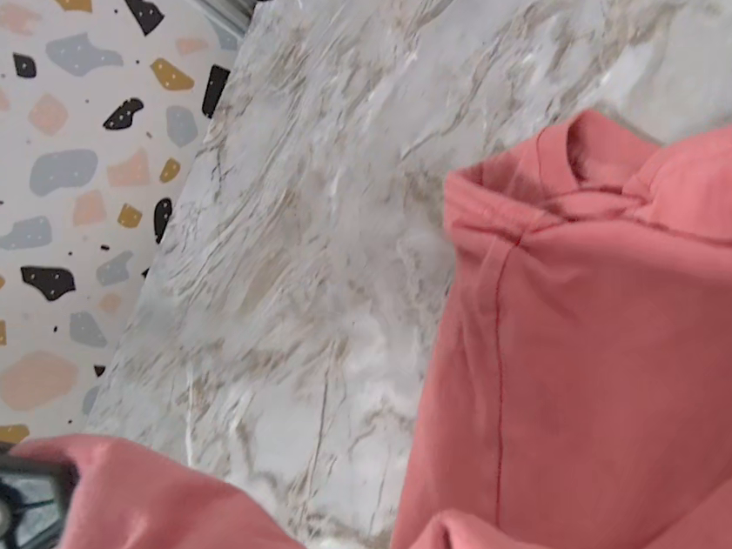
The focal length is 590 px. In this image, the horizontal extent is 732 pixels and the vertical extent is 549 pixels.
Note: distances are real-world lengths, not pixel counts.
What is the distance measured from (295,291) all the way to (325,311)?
4.3 centimetres

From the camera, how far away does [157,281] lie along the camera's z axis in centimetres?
62.5

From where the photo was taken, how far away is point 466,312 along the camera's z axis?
27.8 centimetres

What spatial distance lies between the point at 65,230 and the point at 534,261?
1.809ft

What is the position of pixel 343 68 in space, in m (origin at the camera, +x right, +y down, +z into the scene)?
(-0.010, -0.151, 0.505)

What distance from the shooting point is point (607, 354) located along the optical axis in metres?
0.218

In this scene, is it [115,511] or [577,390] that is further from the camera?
[577,390]

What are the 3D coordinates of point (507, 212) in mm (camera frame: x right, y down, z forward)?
(69, -28, 278)

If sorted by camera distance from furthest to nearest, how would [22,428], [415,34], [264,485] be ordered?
1. [22,428]
2. [415,34]
3. [264,485]

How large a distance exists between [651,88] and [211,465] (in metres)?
0.363

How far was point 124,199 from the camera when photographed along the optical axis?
2.309 ft

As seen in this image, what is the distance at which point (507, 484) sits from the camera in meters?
0.234

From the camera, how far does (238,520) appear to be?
155mm

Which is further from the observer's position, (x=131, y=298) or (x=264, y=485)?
(x=131, y=298)

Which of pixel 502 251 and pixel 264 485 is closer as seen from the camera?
pixel 502 251

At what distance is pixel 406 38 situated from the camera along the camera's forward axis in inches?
17.74

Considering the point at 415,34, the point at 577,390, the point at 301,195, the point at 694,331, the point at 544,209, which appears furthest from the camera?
the point at 301,195

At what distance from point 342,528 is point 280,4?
49.8 cm

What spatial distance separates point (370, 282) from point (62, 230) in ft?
1.365

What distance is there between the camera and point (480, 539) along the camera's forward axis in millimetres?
86

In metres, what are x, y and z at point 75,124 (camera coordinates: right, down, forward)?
(-0.262, -0.129, 0.678)

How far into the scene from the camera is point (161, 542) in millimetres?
148
